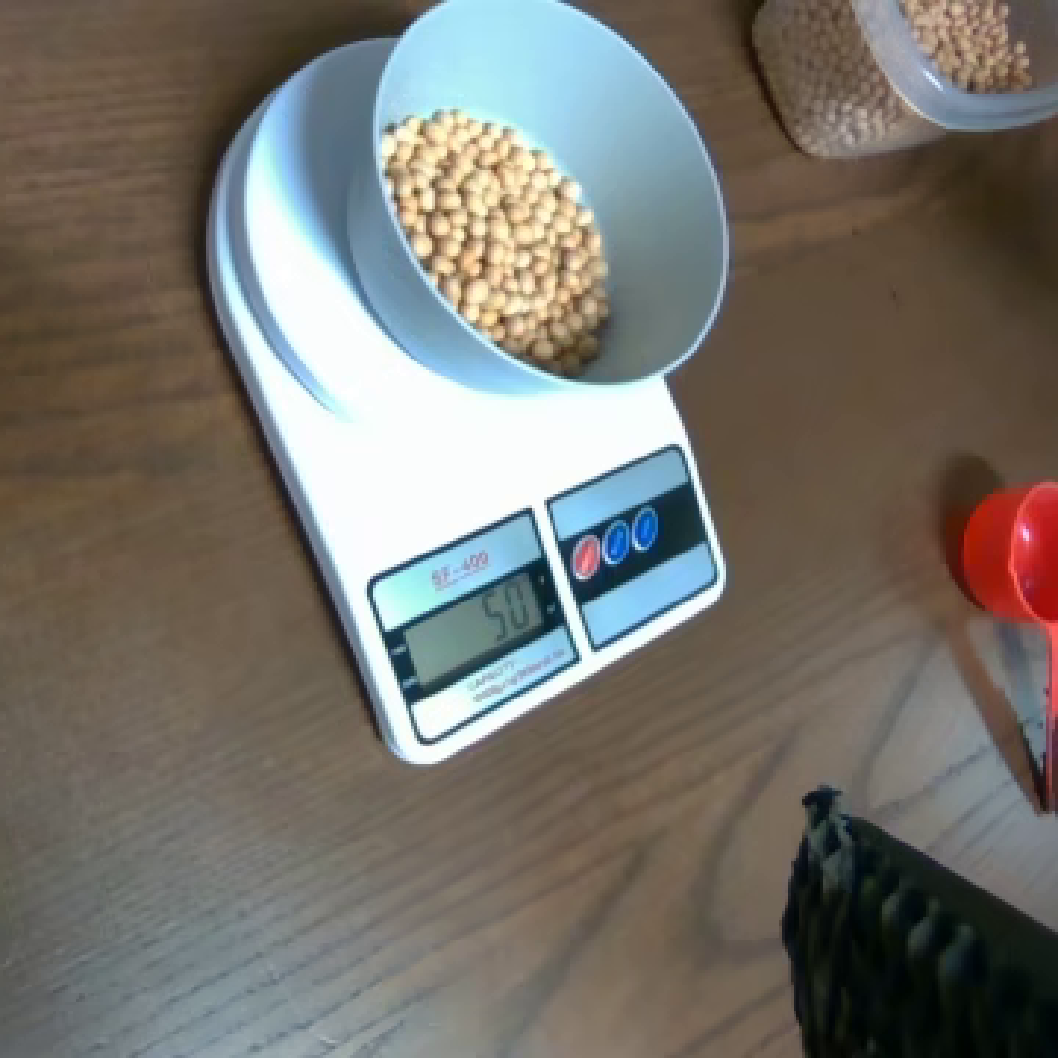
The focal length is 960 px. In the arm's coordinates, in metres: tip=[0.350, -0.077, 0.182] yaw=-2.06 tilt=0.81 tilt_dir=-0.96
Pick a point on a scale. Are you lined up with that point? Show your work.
Scale: at (327, 501)
Spot straight below the gripper: (81, 802)
Gap right in the picture ≈ 0.060 m
Gap up in the picture ≈ 0.089 m
Picture right, in the arm's axes = (cos(yaw), sin(yaw)) = (cos(-2.06), sin(-2.06)) = (-0.470, -0.883)
Picture up, in the arm's axes = (-sin(yaw), cos(yaw)) = (0.883, -0.470)
Move = gap right · picture right + gap up · picture up = 0.060 · (-0.470, -0.883) + 0.089 · (0.883, -0.470) = (0.050, -0.095) m
Target = tip + move = (0.350, -0.077) + (0.050, -0.095) = (0.400, -0.172) m
Distance to move = √(0.050² + (-0.095)²) = 0.107 m
Lined up (within 0.02 m)? 0.107 ≥ 0.02, so no
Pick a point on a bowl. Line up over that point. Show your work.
Bowl: at (648, 177)
Spot straight below the gripper: (81, 802)
Gap right in the picture ≈ 0.149 m
Gap up in the picture ≈ 0.198 m
Picture right, in the arm's axes = (cos(yaw), sin(yaw)) = (cos(-2.06), sin(-2.06)) = (-0.470, -0.883)
Picture up, in the arm's axes = (-sin(yaw), cos(yaw)) = (0.883, -0.470)
Move = gap right · picture right + gap up · picture up = 0.149 · (-0.470, -0.883) + 0.198 · (0.883, -0.470) = (0.105, -0.225) m
Target = tip + move = (0.350, -0.077) + (0.105, -0.225) = (0.455, -0.302) m
Distance to move = √(0.105² + (-0.225)²) = 0.248 m
Lined up before the move (within 0.02 m)? 0.248 ≥ 0.02, so no
